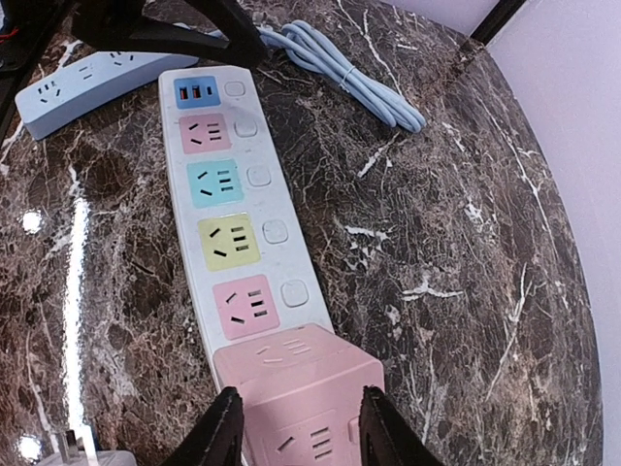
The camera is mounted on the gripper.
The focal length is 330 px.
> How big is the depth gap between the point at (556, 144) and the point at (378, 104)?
151 millimeters
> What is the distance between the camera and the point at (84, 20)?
98 millimeters
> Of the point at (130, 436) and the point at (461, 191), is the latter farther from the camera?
Yep
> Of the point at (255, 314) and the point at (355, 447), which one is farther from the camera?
The point at (255, 314)
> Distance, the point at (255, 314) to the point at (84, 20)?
175 millimeters
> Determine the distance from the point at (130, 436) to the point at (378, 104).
331 millimeters
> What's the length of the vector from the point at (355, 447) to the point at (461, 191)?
293 millimeters
